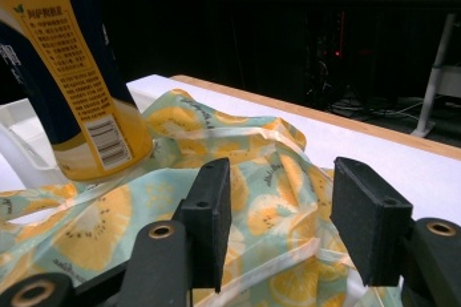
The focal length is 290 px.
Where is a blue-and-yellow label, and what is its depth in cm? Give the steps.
Pixel: (76, 80)
Endpoints: (28, 98), (110, 51)
Size in the image = √((110 − 28)² + (98 − 51)²) = 95 px
Real size ≈ 4.9 cm
Distance = focal length × real size / size in the image = 290 × 4.9 / 95 = 15.0 cm
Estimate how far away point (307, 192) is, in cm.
18.8
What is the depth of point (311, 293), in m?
0.188
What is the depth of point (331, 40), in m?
1.939
